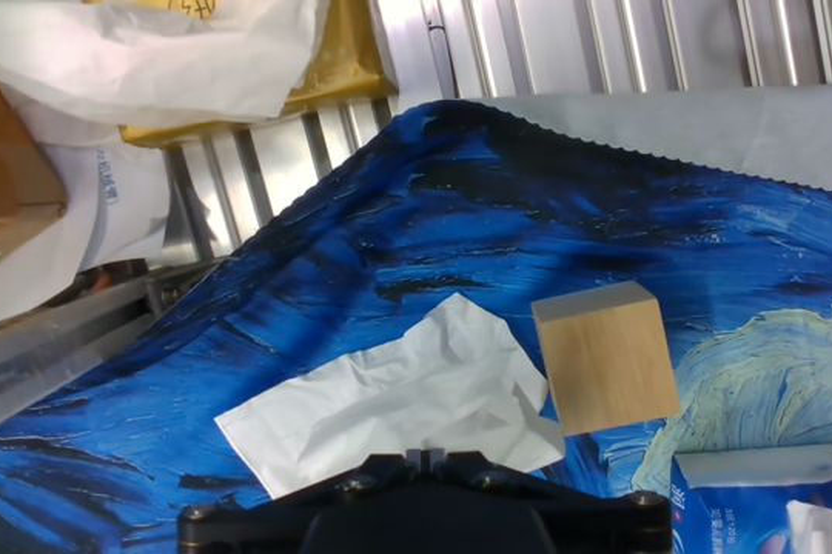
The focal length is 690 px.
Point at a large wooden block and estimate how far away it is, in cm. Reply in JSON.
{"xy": [598, 323], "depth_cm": 34.2}
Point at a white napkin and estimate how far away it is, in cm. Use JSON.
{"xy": [444, 390], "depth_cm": 39.6}
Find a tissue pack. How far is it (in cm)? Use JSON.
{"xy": [766, 500], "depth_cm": 36.5}
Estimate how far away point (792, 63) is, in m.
0.378
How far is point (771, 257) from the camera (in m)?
0.390
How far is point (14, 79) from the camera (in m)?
0.285
